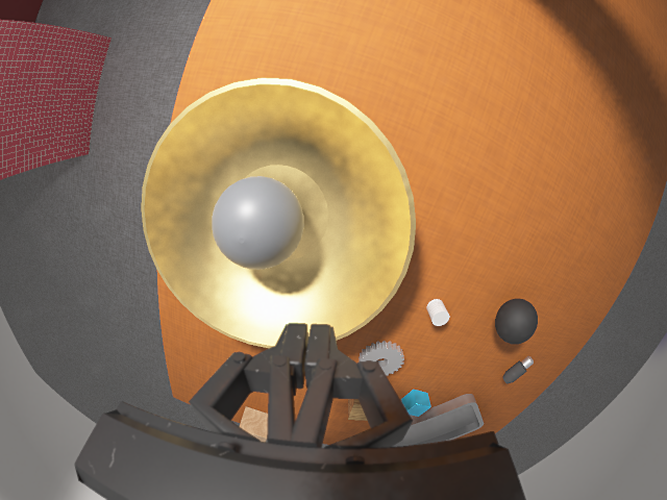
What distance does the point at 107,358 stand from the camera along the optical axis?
1.39 m

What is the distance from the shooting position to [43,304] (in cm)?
125.6

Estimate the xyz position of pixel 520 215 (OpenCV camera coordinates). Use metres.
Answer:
(0.154, -0.029, 0.177)

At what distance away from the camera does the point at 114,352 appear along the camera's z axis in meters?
1.33

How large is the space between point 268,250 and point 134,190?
1098 millimetres

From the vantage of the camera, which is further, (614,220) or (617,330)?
(617,330)

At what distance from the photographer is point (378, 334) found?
0.754 ft

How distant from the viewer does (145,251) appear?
0.97 metres

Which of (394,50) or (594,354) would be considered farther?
(594,354)

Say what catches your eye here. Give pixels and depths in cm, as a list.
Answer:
- cap [438,313]: 19.6 cm
- cube [254,423]: 27.7 cm
- bowl [329,190]: 17.4 cm
- gear [384,351]: 22.7 cm
- plug [517,370]: 23.8 cm
- block [416,402]: 24.5 cm

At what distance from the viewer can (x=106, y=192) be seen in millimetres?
859

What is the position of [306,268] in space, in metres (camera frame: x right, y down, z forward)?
(-0.020, 0.014, 0.198)

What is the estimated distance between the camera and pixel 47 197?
0.86m

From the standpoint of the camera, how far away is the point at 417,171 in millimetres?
170

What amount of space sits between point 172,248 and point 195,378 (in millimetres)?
211

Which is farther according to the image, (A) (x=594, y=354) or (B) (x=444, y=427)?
(A) (x=594, y=354)

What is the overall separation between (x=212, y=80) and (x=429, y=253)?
0.683ft

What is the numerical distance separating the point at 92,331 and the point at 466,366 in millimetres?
2203
